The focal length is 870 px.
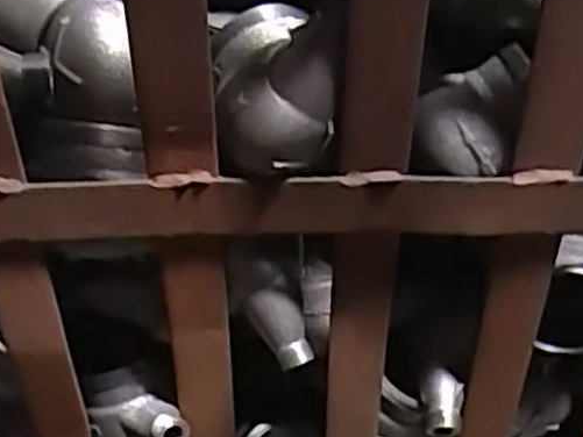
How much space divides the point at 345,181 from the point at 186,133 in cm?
9.5

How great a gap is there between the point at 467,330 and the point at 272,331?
15.2 cm

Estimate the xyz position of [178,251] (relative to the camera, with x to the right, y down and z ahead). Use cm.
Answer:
(-7.2, 2.2, 55.5)

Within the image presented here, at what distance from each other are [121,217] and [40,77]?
0.093 m

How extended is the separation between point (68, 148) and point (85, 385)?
0.196 m

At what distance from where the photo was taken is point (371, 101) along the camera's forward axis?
0.478m

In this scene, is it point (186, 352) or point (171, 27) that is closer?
point (171, 27)

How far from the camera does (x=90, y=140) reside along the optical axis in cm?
53.0

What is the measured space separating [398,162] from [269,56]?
95mm

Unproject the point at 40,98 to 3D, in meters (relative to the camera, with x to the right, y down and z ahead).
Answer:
(-0.149, -0.070, 0.523)

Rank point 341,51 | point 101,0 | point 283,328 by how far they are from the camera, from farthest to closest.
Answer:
point 283,328 → point 101,0 → point 341,51

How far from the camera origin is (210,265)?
56.9 cm

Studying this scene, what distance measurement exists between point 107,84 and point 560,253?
0.307 metres

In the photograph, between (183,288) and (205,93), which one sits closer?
(205,93)

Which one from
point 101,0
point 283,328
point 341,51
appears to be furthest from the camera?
point 283,328

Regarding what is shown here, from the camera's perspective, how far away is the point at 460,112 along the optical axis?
0.512m

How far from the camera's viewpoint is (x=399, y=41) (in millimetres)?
444

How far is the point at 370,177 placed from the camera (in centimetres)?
51.2

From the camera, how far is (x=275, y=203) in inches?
20.41

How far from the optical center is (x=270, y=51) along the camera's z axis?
50.6 centimetres

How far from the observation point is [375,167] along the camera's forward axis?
50.9 cm

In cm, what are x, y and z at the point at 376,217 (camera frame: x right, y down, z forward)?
(5.1, 0.0, 52.9)
